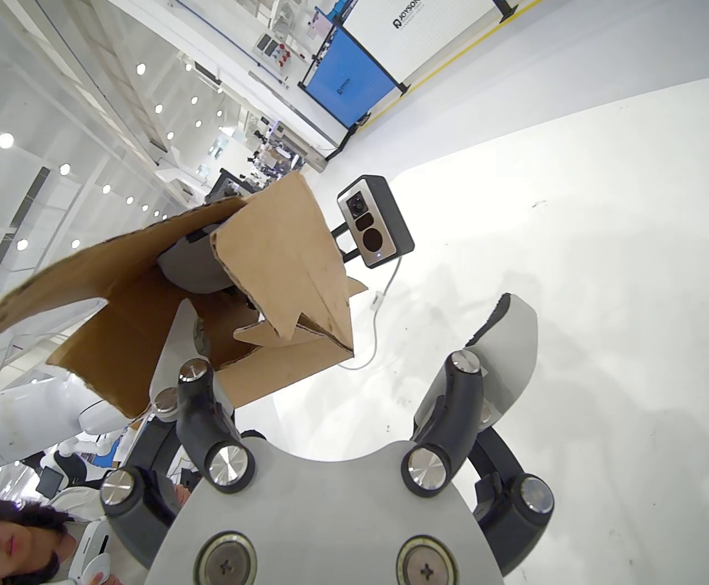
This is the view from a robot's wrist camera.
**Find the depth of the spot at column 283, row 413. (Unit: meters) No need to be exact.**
Approximately 0.53 m

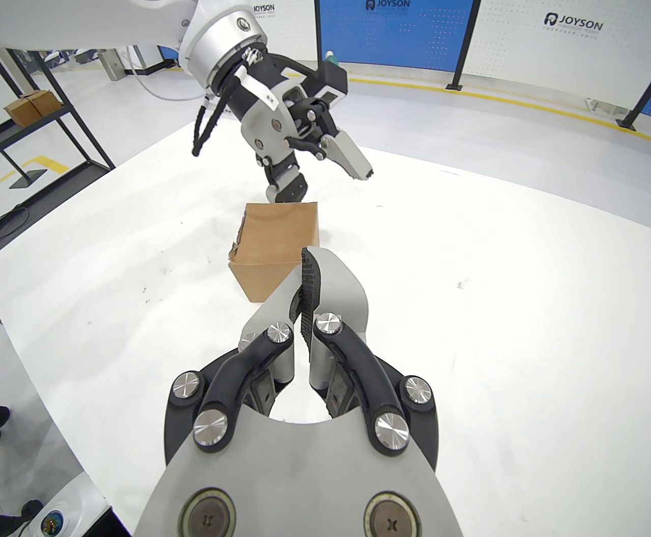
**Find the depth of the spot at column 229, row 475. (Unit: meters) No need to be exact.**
Approximately 0.05 m

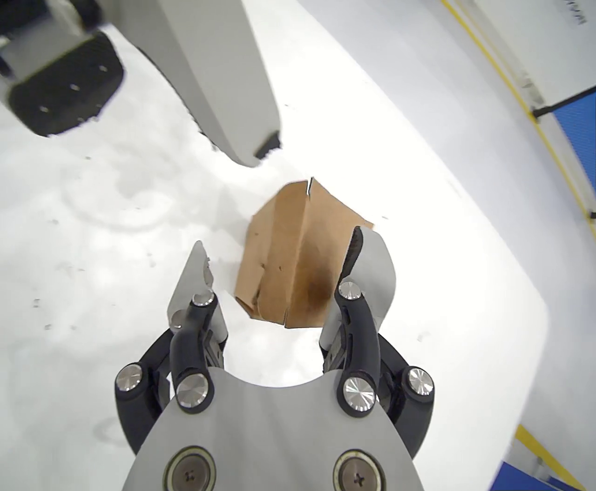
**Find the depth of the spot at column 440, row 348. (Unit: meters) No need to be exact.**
Approximately 0.29 m

